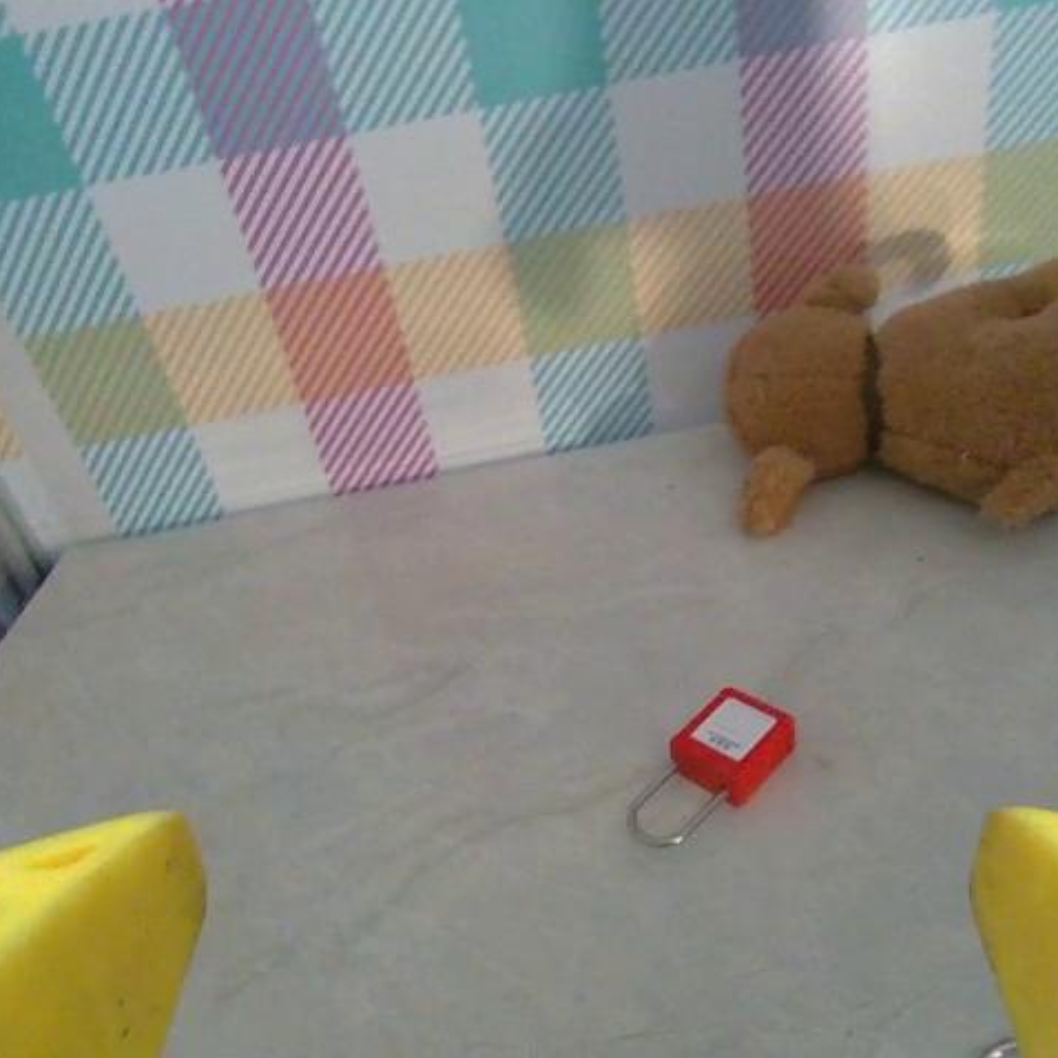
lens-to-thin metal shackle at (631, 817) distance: 14.8 inches
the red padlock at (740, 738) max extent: 3.3 inches
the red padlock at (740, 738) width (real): 1.6 inches
